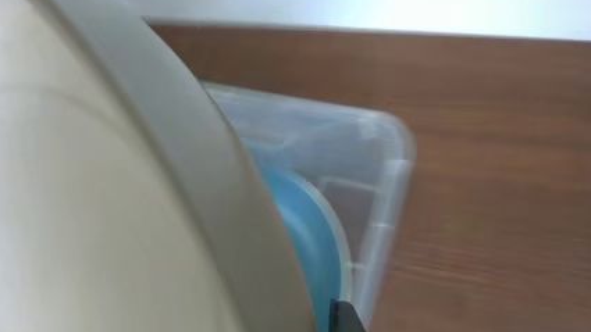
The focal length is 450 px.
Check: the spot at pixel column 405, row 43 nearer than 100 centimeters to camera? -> yes
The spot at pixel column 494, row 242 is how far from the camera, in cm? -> 38.1 centimeters
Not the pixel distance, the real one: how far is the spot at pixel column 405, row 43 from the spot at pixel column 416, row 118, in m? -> 0.088 meters
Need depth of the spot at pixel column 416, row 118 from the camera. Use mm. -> 438 millimeters
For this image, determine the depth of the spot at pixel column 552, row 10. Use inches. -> 15.6 inches
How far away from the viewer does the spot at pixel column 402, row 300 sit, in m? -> 0.385 meters
